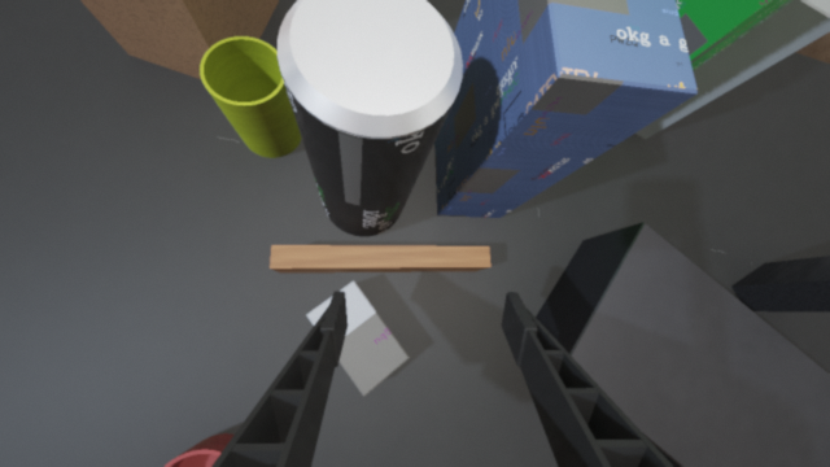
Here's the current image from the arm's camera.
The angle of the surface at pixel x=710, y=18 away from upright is 0 deg.
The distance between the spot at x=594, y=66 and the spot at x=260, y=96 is 19.4 cm.
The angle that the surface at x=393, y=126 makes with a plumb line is 45 deg.
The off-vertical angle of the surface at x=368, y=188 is 0 deg.
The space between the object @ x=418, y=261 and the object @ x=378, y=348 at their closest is 0.7 cm.
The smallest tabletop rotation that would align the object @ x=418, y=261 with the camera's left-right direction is 2 deg.
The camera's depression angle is 73 deg.
